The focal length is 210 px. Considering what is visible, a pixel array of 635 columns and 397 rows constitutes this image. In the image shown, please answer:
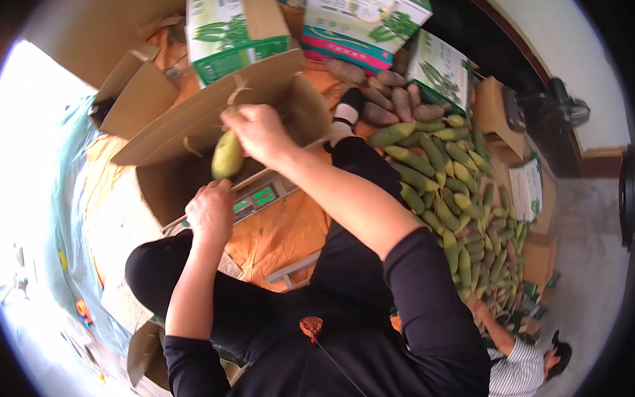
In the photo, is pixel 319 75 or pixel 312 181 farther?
pixel 319 75

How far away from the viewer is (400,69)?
769mm

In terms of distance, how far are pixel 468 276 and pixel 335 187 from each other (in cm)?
94.8

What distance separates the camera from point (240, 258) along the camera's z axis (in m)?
0.70

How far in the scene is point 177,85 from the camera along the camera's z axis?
1.997 feet

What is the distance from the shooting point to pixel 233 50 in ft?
1.33

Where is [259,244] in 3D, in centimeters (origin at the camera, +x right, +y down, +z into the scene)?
(-19.8, 15.6, 70.0)

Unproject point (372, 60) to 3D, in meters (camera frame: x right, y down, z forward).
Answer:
(0.204, -0.501, 0.643)

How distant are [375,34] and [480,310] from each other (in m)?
1.40

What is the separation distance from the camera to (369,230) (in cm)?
25.7

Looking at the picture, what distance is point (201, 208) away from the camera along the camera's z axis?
297 mm

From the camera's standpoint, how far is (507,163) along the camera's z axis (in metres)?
0.93

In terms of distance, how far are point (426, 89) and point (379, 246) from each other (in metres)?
0.74

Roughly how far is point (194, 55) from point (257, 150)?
15.70 inches

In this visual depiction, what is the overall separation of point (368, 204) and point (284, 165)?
0.11m

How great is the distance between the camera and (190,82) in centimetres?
69.8

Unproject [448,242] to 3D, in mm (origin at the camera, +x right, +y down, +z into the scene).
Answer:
(531, 175, 734)

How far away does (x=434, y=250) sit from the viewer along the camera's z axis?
22.9 cm

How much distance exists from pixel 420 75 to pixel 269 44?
1.891ft

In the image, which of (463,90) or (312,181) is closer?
(312,181)
